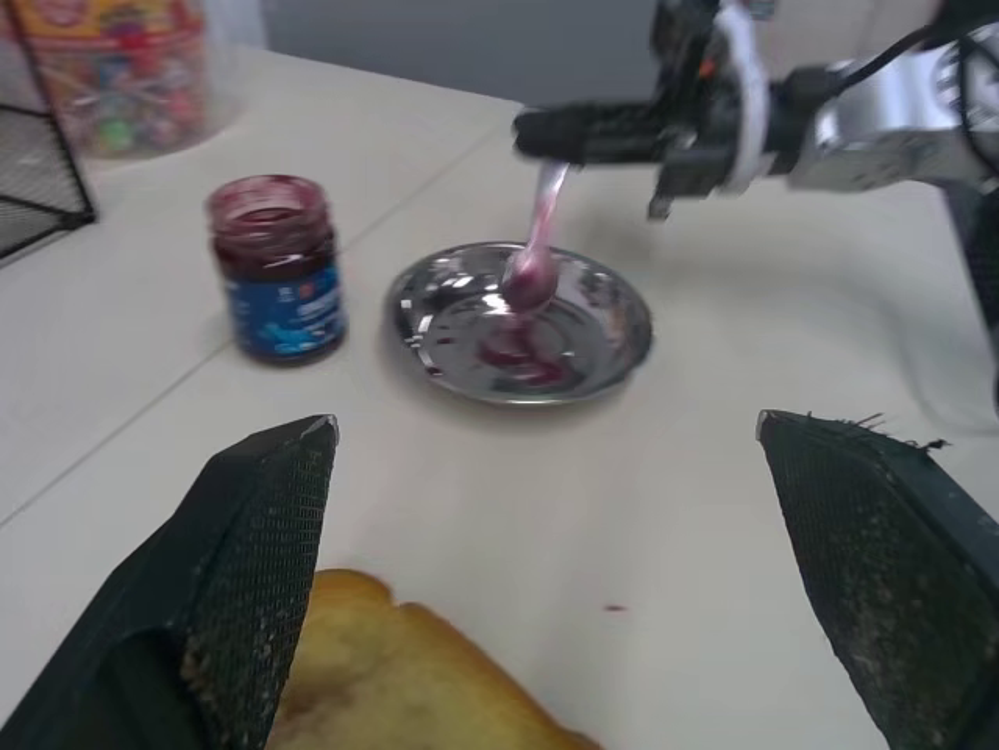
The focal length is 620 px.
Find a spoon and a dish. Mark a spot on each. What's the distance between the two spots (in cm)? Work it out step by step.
Spoon: at (537, 249), depth ≈ 35.3 cm
Dish: at (617, 335), depth ≈ 33.7 cm
Gap in the image plane ≈ 6.5 cm
Depth gap = 35.3 - 33.7 = 1.6 cm
Distance = √(gap in the image plane² + depth gap²) = √(6.5² + 1.6²) = 6.7 cm
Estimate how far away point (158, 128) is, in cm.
50.1
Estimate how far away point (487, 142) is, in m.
0.564
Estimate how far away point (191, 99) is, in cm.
51.3
